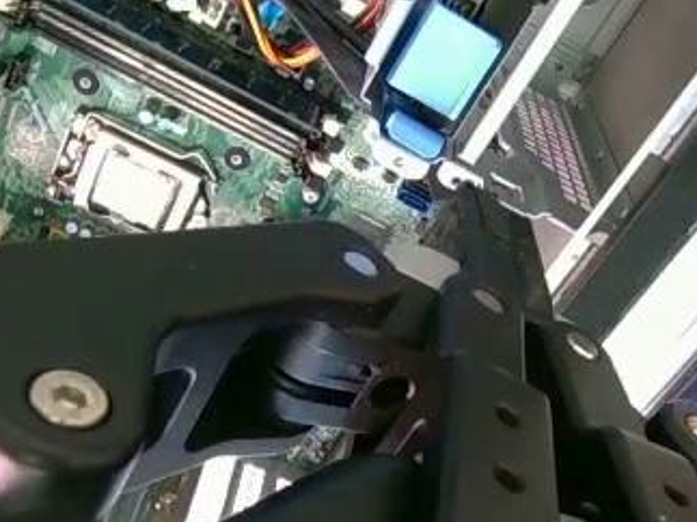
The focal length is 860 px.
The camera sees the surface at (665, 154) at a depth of 0.232 m.
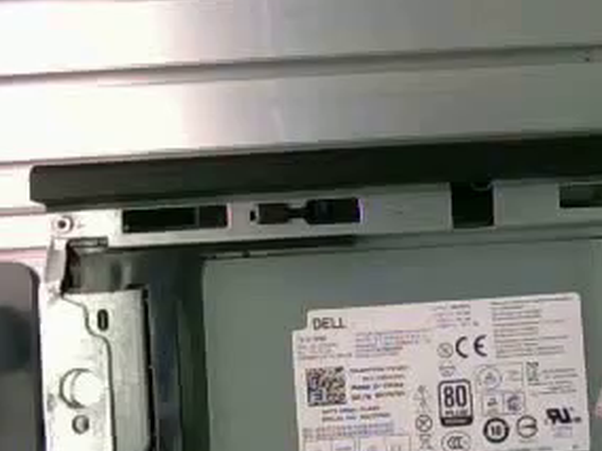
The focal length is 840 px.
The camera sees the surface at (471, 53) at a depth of 0.380 m.
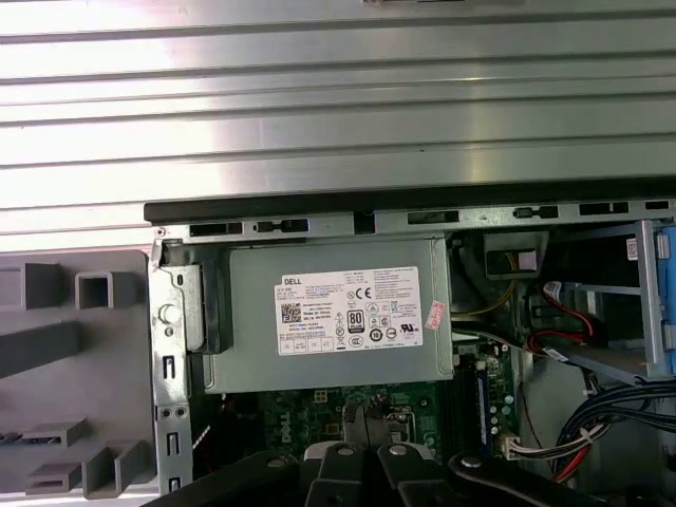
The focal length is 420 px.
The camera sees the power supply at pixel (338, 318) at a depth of 0.224 m.
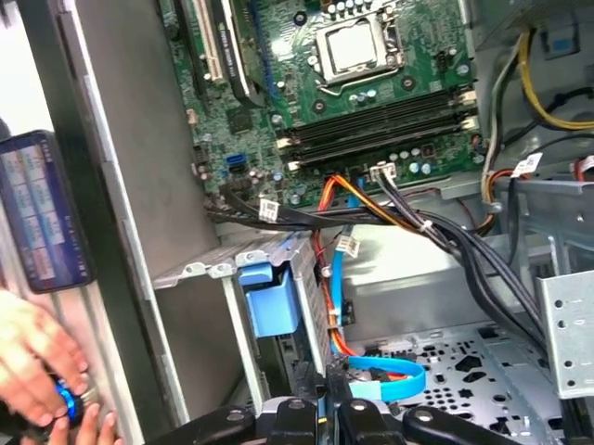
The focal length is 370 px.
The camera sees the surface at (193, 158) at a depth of 0.332 m.
